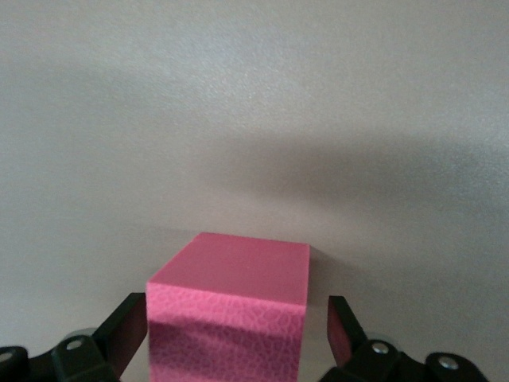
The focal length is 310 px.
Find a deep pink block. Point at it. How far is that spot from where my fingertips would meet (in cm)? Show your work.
Where the fingertips would meet: pixel (237, 311), depth ≈ 16.4 cm
Deep pink block: pixel (227, 300), depth ≈ 11.2 cm
Ahead = object depth − fingertip depth = 11.2 − 16.4 = -5.2 cm
Right of the fingertips ≈ -0.1 cm
Down from the fingertips ≈ -2.4 cm
Straight-line distance = √(ahead² + right² + down²) = √((-5.2)² + (-0.1)² + (-2.4)²) = 5.7 cm
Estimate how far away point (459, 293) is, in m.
0.16
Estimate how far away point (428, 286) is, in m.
0.16
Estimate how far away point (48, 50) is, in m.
0.16
